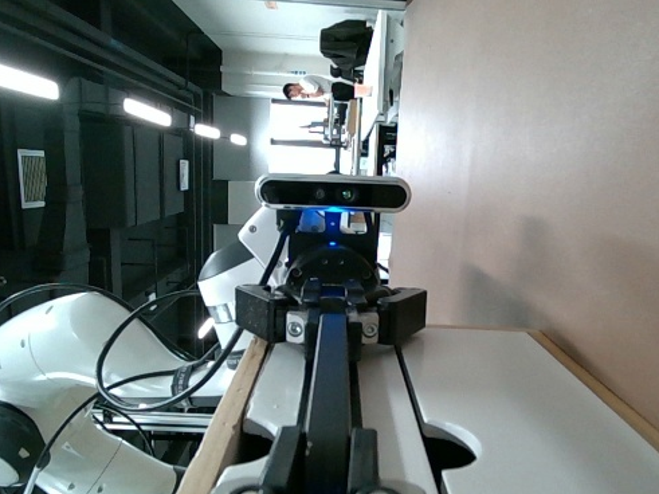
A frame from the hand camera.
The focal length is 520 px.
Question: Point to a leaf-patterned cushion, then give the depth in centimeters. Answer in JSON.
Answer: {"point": null, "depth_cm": null}

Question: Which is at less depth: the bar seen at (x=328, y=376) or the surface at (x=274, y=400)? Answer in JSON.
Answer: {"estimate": "bar seen at (x=328, y=376)"}

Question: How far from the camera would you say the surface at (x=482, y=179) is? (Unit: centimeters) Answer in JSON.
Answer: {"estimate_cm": 56.0}

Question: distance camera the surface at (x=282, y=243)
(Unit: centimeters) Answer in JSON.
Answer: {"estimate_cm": 36.3}

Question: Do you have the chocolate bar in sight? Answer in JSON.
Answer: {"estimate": false}

